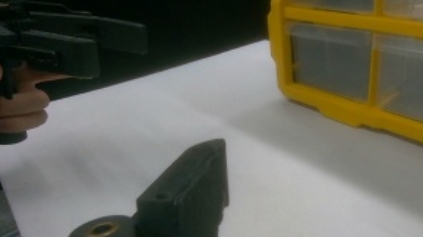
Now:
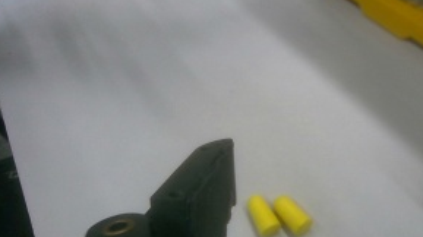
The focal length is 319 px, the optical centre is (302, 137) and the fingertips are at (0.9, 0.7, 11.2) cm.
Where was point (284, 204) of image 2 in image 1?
out of view
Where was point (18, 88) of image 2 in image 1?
[35, 208]
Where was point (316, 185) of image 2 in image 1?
out of view
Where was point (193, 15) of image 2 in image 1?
[185, 133]
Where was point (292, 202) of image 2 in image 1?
out of view
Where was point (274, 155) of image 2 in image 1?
[270, 222]
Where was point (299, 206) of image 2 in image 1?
out of view
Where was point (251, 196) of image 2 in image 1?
out of view
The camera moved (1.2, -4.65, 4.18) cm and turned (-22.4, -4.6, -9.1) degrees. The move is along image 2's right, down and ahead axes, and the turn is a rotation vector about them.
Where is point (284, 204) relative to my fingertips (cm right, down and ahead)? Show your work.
Match in image 1: out of view, so can't triangulate
Depth ≈ 17.7 cm
Right of the camera = (x - centre x) × depth / focal length = (284 - 302) × 17.7 / 319 = -1.0 cm
Down from the camera = (y - centre y) × depth / focal length = (204 - 137) × 17.7 / 319 = 3.7 cm
Offset = (right, down, depth) - fingertips = (-1.0, 3.7, 17.7) - (0.9, 0.7, 11.2) = (-1.9, 3.0, 6.5) cm
Is that point where the fingertips would close? no
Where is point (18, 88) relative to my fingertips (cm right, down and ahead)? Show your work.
Match in image 1: (35, 208)
Lens distortion: small
Corrected for the turn = (35, 208) rotated by (22.4, 4.6, 9.1) degrees = (75, 42)
Parallax in x = 75 - 18 = 57 px
Pixels from centre = 75 - 302 = -227 px
Depth = (focal length × move right - pixels from centre × move ahead) / parallax = (319 × 1.2 - (-227) × 4.18) / 57 = (382.8 - (-948.86)) / 57 = 1331.66 / 57 = 23.4 cm
Right of the camera ≈ -21.1 cm
Down from the camera ≈ -3.6 cm
Offset = (right, down, depth) - fingertips = (-21.1, -3.6, 23.4) - (0.9, 0.7, 11.2) = (-22.0, -4.3, 12.2) cm
Is that point where the fingertips would close? no
